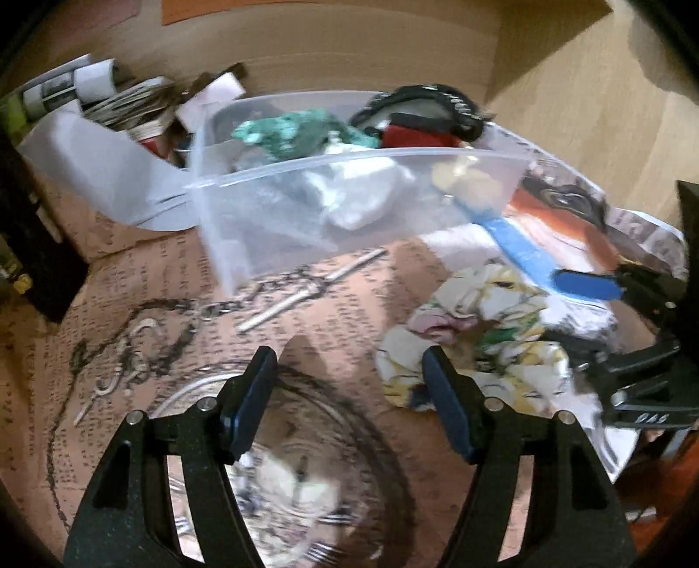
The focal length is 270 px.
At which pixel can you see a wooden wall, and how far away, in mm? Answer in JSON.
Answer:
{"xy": [350, 53], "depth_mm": 265}

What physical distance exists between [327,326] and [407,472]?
8.5 centimetres

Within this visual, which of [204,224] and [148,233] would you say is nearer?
[204,224]

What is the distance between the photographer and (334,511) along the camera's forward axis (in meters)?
0.08

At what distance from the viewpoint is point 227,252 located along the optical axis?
12.8cm

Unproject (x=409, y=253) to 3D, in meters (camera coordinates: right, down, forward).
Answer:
(0.040, -0.020, 0.178)

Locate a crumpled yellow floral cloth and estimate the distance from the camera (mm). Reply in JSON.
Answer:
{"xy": [481, 332], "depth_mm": 114}

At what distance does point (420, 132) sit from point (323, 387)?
0.20 metres

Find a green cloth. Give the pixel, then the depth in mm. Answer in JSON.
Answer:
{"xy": [297, 131], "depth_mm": 134}

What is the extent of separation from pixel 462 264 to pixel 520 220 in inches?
4.45

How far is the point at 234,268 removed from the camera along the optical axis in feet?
0.46

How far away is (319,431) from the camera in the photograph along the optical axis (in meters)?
0.10

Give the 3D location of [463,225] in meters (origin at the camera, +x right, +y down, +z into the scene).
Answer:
(0.094, -0.047, 0.204)

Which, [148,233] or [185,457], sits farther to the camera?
[148,233]

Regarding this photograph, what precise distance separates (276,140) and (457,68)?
396 mm

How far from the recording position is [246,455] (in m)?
0.09

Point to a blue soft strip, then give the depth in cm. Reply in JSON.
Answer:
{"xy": [520, 249], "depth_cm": 19.2}

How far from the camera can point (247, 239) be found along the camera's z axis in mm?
128

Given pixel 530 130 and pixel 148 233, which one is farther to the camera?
pixel 530 130

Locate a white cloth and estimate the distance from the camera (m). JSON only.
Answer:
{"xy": [363, 192], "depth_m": 0.139}

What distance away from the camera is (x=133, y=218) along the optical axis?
0.17m

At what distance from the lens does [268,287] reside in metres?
0.15

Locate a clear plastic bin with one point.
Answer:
(280, 206)
